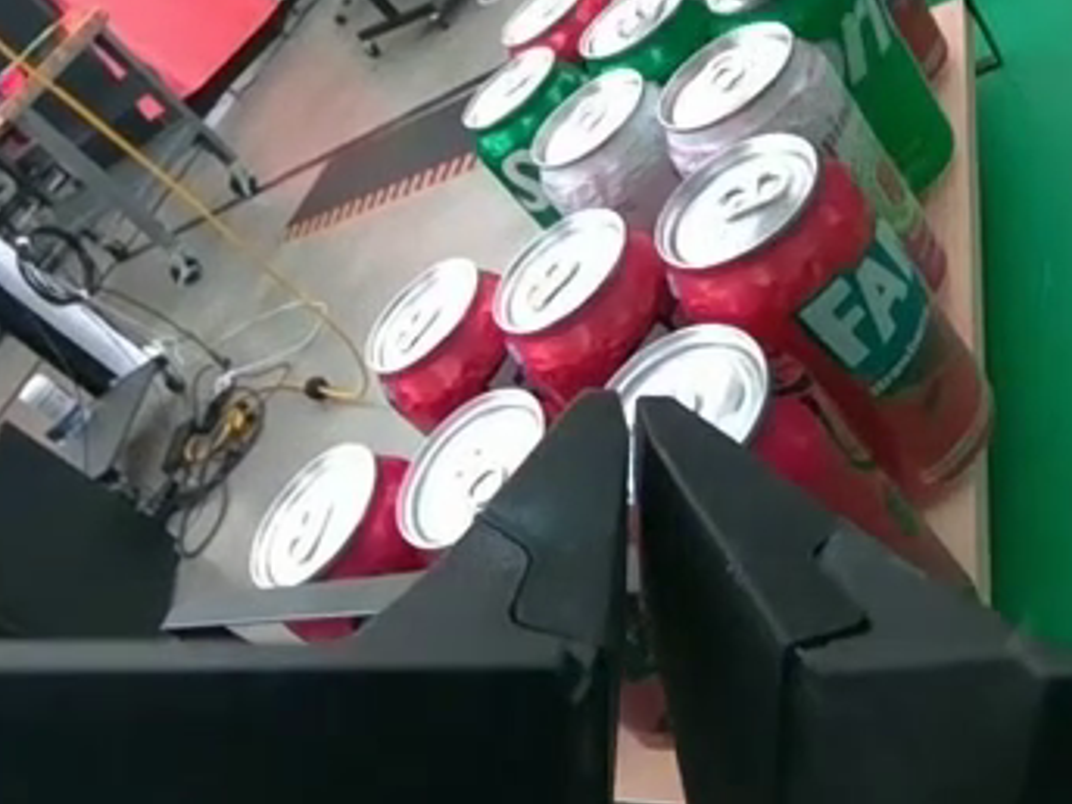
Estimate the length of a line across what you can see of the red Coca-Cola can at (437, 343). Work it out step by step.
Real span ≈ 5.2 cm
Opposite edges: (385, 387), (493, 298)
Apparent span = √((493 - 385)² + (387 - 298)²) = 140 px
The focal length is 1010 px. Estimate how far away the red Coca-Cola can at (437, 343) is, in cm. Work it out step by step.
Distance = focal length · real span / apparent span = 1010 · 5.2 / 140 = 37.5 cm
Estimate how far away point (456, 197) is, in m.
3.043
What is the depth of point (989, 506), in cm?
36.8
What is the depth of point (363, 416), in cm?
251.2
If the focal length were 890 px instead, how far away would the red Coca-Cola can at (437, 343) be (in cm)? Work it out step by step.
Distance = focal length · real span / apparent span = 890 · 5.2 / 140 = 33.1 cm
